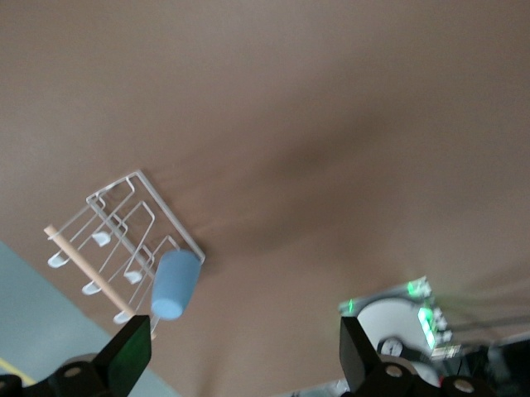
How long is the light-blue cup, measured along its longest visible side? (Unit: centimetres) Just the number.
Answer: 12.7
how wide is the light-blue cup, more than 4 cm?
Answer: yes
